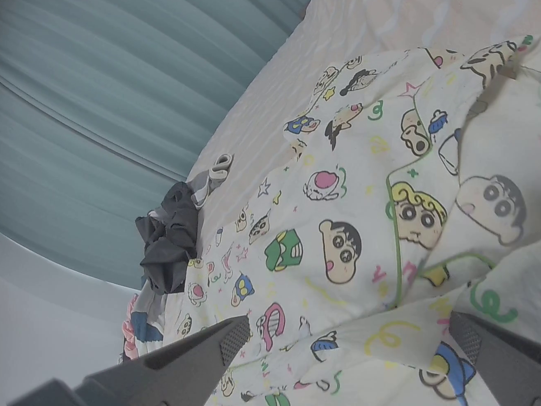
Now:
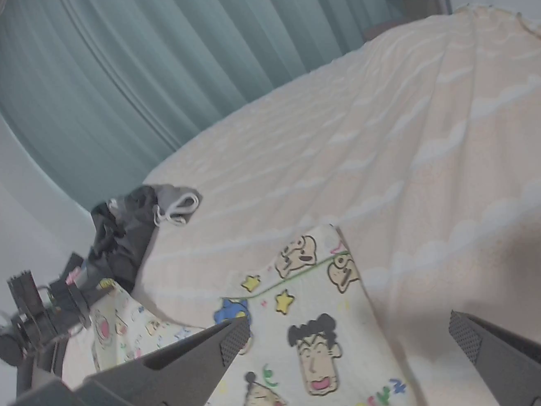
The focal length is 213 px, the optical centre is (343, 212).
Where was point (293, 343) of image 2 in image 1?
[345, 93]
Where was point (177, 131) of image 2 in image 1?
[178, 166]
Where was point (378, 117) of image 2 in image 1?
[339, 22]
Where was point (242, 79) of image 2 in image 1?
[217, 94]
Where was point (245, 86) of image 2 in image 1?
[220, 98]
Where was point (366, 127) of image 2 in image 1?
[334, 31]
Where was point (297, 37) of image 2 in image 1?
[247, 40]
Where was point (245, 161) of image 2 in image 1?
[257, 112]
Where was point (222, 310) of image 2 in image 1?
[289, 124]
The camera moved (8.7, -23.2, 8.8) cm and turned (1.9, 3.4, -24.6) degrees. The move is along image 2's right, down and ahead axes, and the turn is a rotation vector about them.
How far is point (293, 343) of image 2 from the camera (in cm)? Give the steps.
In image 1: (345, 93)
Lens distortion: too large to triangulate
Estimated depth ≈ 15.5 cm
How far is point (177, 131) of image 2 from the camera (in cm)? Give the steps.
In image 1: (178, 166)
Lens distortion: too large to triangulate
Estimated depth ≈ 113.0 cm
